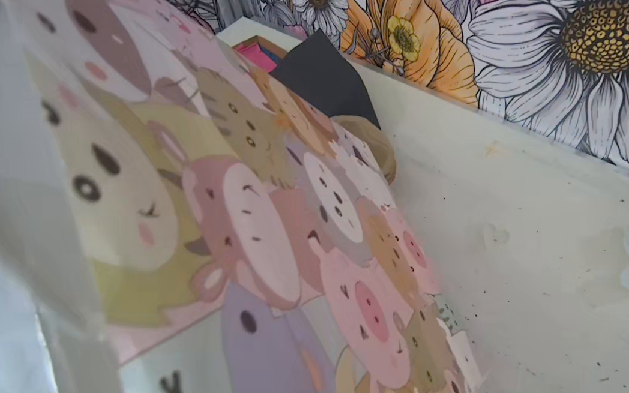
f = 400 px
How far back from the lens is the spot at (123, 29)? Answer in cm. ~15.1 centimetres.
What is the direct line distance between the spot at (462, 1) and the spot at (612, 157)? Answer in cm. ~27.6 centimetres.
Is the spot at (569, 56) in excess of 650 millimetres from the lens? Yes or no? No.
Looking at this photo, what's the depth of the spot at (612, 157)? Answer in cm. ~48.8 centimetres.
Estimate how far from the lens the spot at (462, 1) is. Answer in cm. ~53.9 centimetres.
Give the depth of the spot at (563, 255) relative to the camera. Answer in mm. ~405 millimetres.
